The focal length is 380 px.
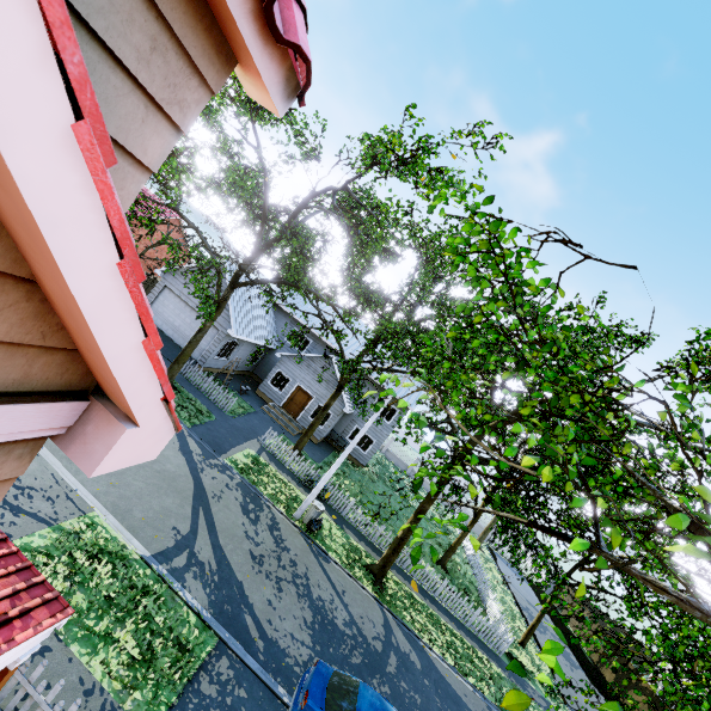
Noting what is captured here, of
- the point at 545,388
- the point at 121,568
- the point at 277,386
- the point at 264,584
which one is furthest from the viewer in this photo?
the point at 277,386

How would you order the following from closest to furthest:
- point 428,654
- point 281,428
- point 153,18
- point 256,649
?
point 153,18
point 256,649
point 428,654
point 281,428

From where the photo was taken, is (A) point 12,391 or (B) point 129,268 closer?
(B) point 129,268

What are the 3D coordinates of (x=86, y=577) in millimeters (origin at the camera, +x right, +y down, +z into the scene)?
(-5831, 4809, 8349)

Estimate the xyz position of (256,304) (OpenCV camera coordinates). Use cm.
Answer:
(-732, -382, 2809)

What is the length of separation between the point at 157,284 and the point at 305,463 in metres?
15.0

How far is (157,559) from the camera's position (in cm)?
1014

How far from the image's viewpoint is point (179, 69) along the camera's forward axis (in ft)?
5.53

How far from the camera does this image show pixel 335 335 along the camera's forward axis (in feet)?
66.0

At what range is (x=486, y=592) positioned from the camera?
23824 millimetres

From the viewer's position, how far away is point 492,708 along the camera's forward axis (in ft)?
48.7

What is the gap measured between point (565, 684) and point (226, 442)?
15087 mm

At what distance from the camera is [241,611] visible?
10.6 m

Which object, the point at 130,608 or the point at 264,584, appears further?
the point at 264,584

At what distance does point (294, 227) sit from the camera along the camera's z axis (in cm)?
1734

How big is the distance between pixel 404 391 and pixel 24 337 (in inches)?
1169

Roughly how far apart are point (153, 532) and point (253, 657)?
4.22 m

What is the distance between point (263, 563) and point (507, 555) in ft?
124

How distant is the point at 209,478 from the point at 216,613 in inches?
230

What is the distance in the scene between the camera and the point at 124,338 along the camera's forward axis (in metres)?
1.41

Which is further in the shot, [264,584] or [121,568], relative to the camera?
[264,584]

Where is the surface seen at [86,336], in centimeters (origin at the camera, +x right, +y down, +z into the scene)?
(-95, -7, 135)

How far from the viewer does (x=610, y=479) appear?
232 inches
